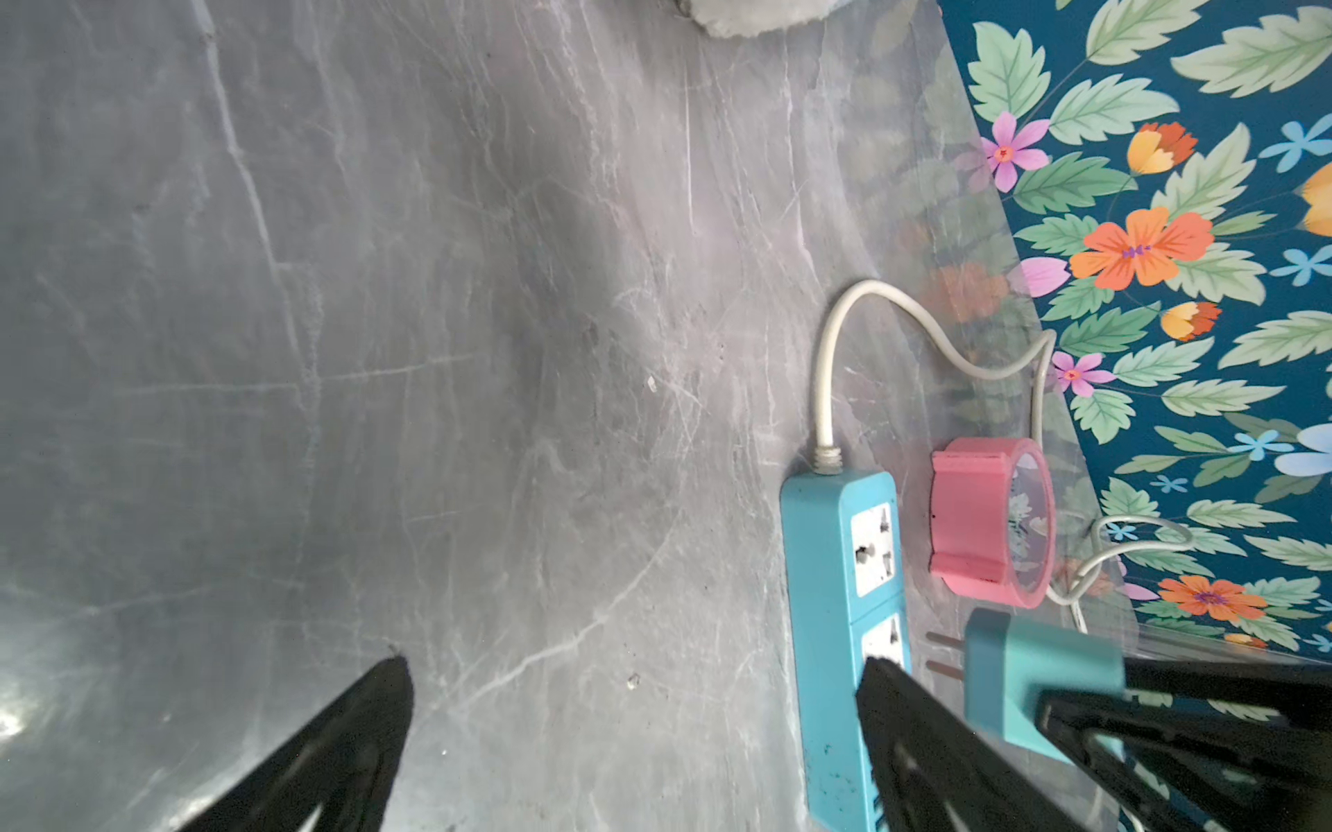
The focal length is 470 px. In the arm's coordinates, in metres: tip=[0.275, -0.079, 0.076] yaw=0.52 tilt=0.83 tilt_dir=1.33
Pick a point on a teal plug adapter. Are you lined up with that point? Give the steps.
Teal plug adapter: at (1038, 677)
Going straight down, the gripper lands at: (520, 607)
Gap right in the image: about 0.172 m
Gap up in the image: about -0.034 m
Image right, in the arm's axes = (cos(yaw), sin(yaw)) = (cos(0.52), sin(0.52)) = (0.868, 0.497)
Image up, in the arm's axes = (-sin(yaw), cos(yaw)) = (-0.497, 0.868)
Move = gap right * image right + gap up * image up = 0.172 * (0.868, 0.497) + (-0.034) * (-0.497, 0.868) = (0.166, 0.056) m
New position = tip + move = (0.275, -0.079) + (0.166, 0.056) = (0.441, -0.023) m
Length of the move = sqrt(0.166^2 + 0.056^2) = 0.175 m
Lined up (within 0.02 m)? 0.175 >= 0.02, so no
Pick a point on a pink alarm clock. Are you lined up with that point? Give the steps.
Pink alarm clock: at (986, 525)
Going straight down, the gripper lands at: (520, 607)
Gap right in the image: about 0.282 m
Gap up in the image: about 0.008 m
Image right, in the arm's axes = (cos(yaw), sin(yaw)) = (cos(0.52), sin(0.52)) = (0.868, 0.497)
Image up, in the arm's axes = (-sin(yaw), cos(yaw)) = (-0.497, 0.868)
Move = gap right * image right + gap up * image up = 0.282 * (0.868, 0.497) + 0.008 * (-0.497, 0.868) = (0.241, 0.147) m
New position = tip + move = (0.275, -0.079) + (0.241, 0.147) = (0.516, 0.068) m
Length of the move = sqrt(0.241^2 + 0.147^2) = 0.282 m
Lined up (within 0.02 m)? 0.282 >= 0.02, so no
